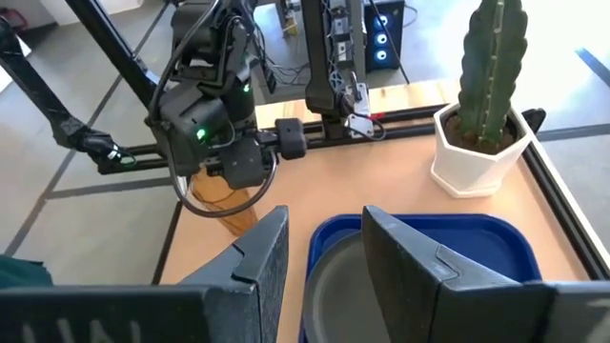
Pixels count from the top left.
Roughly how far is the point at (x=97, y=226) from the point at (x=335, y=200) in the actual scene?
2.00 m.
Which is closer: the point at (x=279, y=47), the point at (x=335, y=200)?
The point at (x=335, y=200).
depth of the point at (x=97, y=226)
2.02 m.
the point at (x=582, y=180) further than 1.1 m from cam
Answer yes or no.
Yes.
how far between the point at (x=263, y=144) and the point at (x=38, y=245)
2.39 m.
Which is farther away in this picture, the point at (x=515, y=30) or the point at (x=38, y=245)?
The point at (x=38, y=245).
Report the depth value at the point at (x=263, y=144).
0.43 m.
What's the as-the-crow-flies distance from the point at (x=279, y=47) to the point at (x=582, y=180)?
2.43 m.
